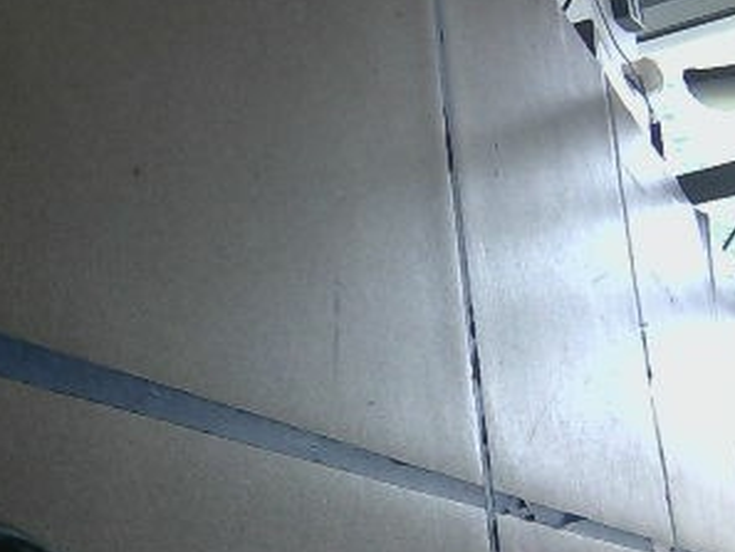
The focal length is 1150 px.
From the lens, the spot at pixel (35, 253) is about 11 inches away.
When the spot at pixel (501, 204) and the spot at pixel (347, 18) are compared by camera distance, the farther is the spot at pixel (501, 204).
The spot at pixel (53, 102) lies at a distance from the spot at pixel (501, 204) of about 15 inches.
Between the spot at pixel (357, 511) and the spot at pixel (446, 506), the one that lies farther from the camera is the spot at pixel (446, 506).
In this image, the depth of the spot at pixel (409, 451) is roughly 18 inches.
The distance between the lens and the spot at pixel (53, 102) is 12 inches.
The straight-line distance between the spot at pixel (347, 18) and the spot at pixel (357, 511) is 8 inches.
